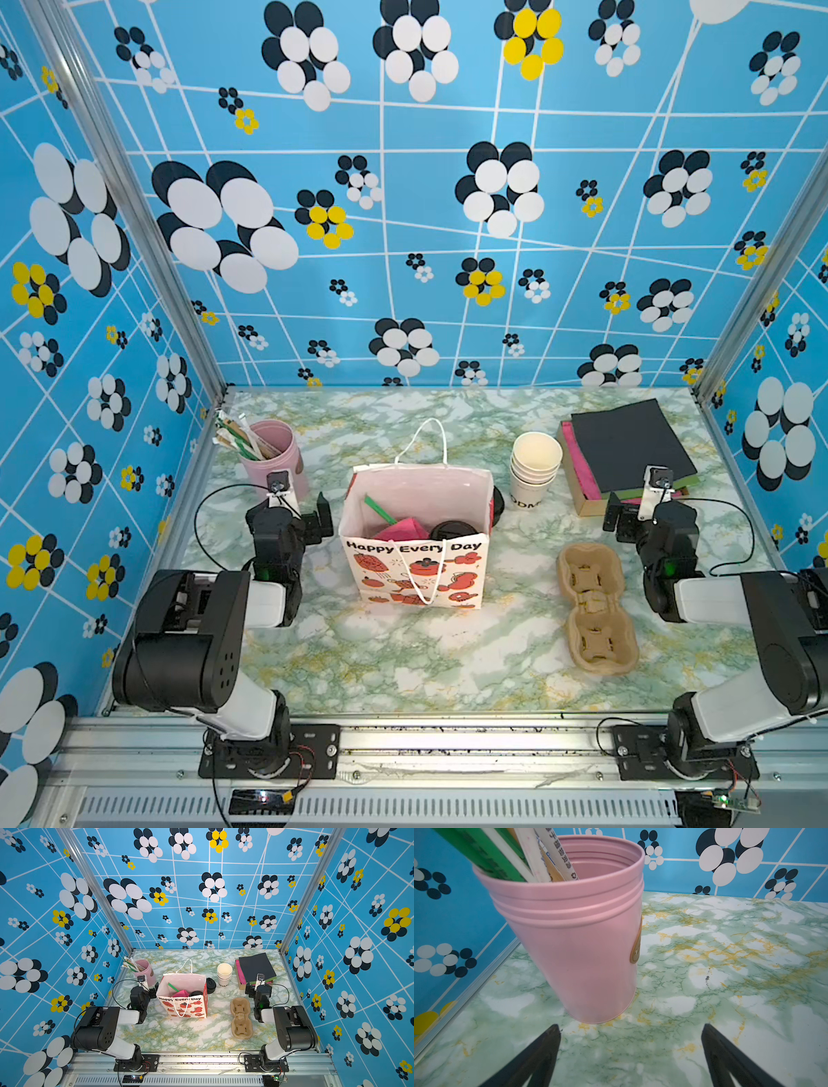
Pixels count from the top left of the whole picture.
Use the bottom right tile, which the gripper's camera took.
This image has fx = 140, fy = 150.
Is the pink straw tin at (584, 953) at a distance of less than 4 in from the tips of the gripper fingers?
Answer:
Yes
